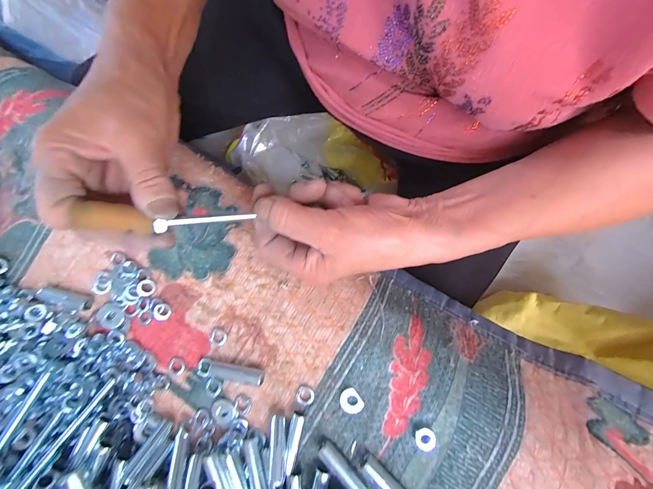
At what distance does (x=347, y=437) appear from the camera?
0.780 feet

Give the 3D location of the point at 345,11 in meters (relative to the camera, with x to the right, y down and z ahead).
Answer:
(0.013, -0.164, 0.220)

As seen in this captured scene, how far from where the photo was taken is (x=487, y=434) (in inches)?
8.79

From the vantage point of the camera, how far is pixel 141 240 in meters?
0.20

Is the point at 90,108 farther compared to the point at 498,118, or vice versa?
the point at 498,118

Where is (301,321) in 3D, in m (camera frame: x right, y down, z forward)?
(-0.020, 0.061, 0.248)

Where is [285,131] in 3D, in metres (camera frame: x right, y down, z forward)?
(-0.076, -0.208, 0.574)

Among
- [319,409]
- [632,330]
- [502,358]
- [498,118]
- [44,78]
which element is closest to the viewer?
[498,118]

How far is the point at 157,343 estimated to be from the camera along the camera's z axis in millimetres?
263

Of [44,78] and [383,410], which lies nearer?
[383,410]

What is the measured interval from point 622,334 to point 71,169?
2.434ft

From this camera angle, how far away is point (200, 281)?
0.857 ft

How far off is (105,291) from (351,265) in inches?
8.51

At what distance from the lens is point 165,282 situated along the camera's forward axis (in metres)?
0.27

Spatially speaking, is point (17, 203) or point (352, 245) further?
point (17, 203)

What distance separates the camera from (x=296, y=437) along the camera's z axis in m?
0.23

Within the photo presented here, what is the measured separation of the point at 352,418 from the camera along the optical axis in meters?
0.24

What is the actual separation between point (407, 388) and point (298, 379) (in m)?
0.08

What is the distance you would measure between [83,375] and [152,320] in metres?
0.06

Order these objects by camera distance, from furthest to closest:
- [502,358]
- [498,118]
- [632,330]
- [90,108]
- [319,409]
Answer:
1. [632,330]
2. [502,358]
3. [319,409]
4. [498,118]
5. [90,108]

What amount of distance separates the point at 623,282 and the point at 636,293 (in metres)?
0.03

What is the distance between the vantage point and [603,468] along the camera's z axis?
0.22 meters

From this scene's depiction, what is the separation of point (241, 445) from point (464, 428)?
165mm
